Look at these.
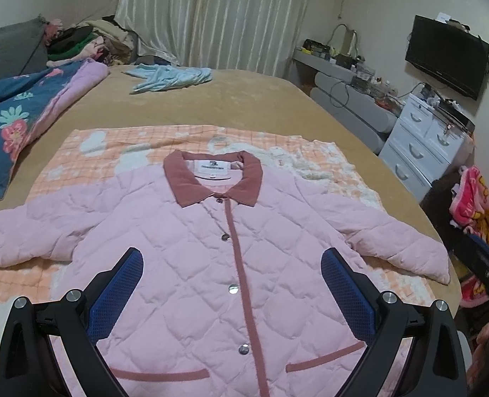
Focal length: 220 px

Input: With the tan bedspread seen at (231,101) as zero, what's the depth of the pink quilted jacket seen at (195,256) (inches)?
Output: about -23.9 in
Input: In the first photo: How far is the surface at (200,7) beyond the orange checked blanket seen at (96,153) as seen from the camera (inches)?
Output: about 48.3 in
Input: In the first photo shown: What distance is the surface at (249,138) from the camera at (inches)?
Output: about 27.2 in
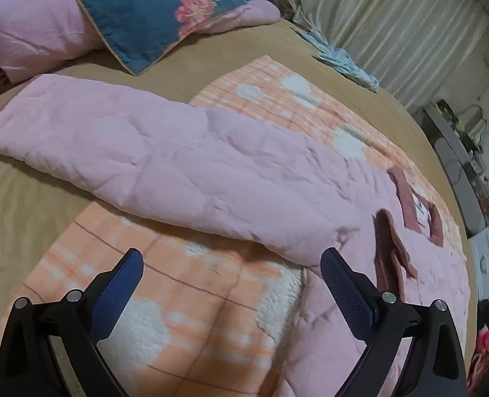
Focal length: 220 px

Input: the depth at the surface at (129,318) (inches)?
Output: about 5.3 in
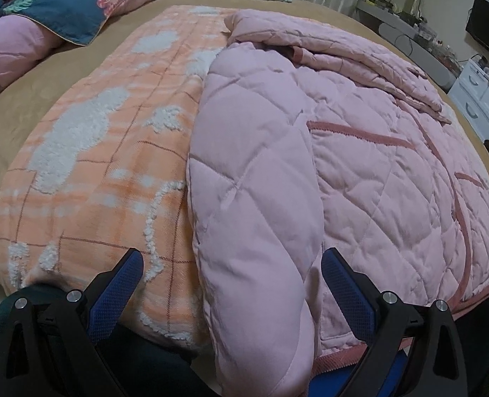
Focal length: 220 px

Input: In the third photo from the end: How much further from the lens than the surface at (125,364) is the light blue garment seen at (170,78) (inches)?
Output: about 31.5 in
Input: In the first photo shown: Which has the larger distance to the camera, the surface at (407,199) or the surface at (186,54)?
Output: the surface at (186,54)
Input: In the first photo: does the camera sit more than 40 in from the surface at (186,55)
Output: yes
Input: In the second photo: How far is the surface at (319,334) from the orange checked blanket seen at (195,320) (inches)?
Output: about 4.0 in
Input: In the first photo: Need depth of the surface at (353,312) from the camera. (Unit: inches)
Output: about 2.9 in
